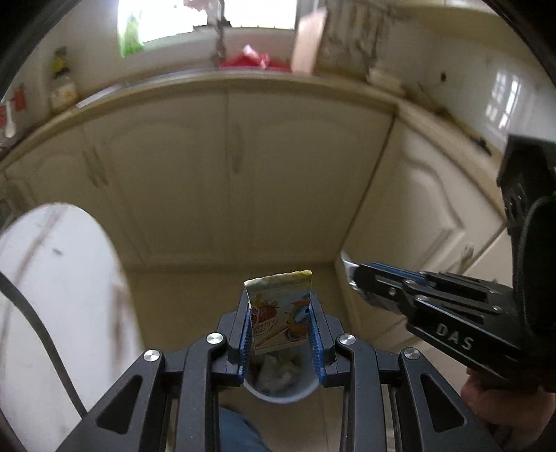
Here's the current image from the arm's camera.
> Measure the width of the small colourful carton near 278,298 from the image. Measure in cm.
2.8
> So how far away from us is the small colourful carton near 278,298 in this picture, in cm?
9.9
